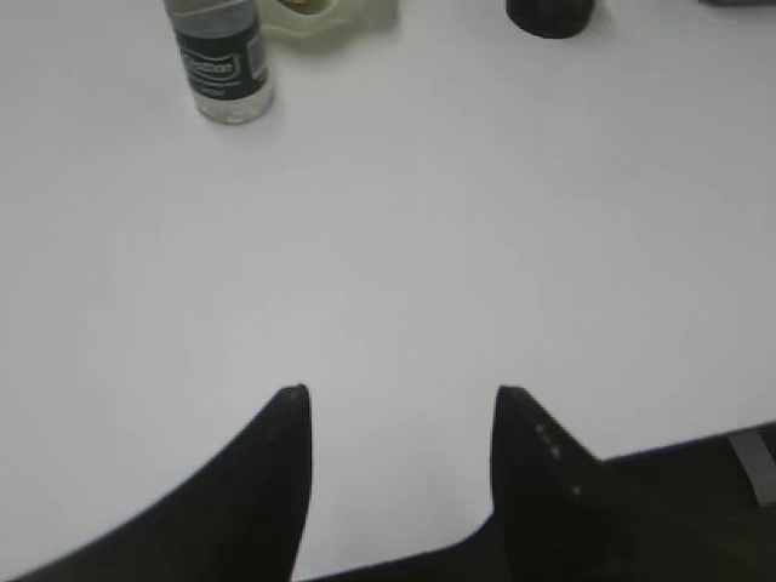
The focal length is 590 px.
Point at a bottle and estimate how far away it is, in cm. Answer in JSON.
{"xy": [216, 30], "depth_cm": 39.0}
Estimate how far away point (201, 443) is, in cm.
33.5
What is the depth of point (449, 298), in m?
0.403
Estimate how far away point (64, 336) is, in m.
0.362
